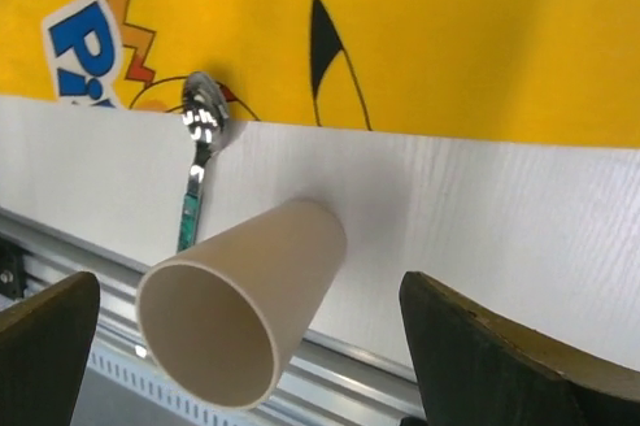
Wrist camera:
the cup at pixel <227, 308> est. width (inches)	3
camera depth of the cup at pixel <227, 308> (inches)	12
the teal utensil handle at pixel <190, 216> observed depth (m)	0.39
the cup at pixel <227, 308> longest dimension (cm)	12
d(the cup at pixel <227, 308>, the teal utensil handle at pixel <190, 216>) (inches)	4
